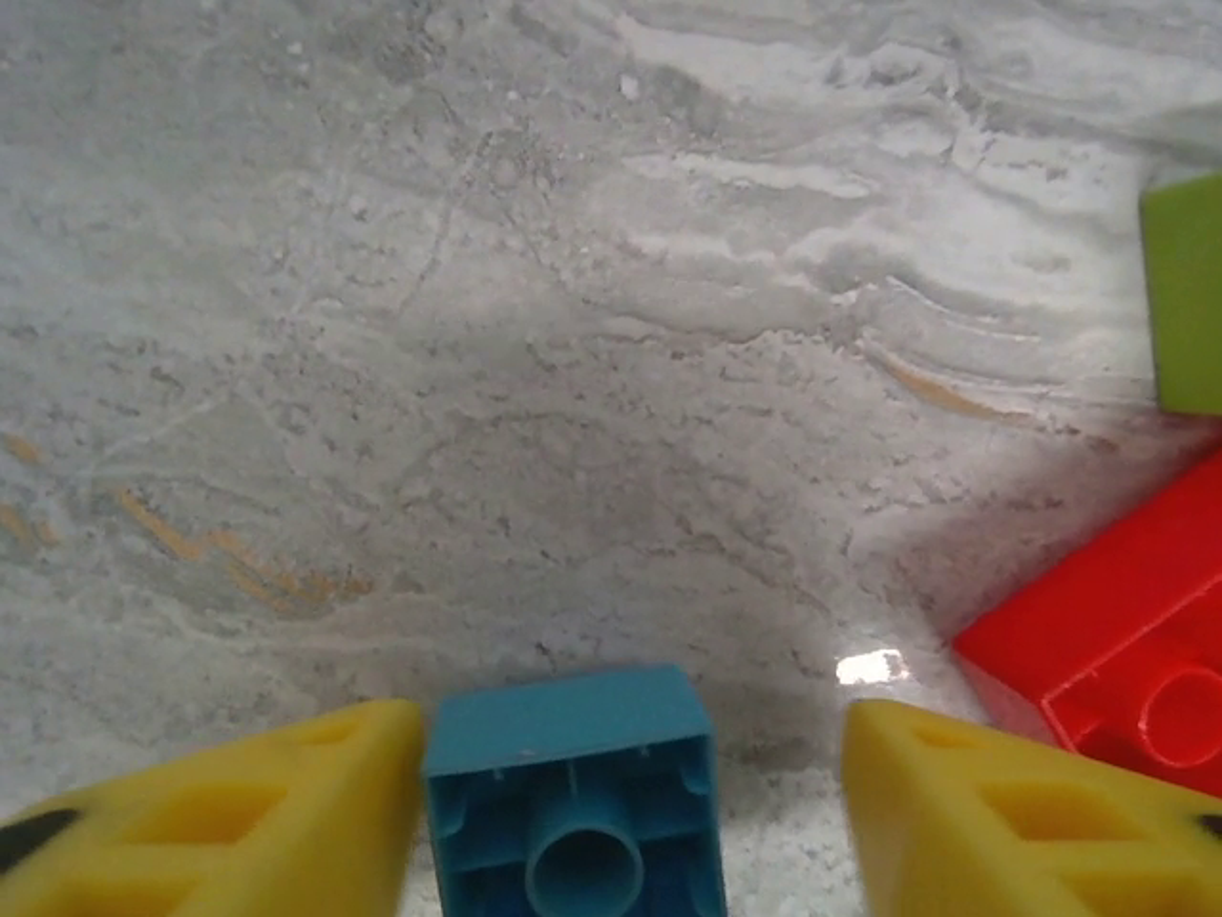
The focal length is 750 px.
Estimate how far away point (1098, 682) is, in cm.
9.0
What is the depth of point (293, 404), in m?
0.10
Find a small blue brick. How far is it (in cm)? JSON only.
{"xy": [571, 795], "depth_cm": 8.2}
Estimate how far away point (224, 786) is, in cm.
7.0
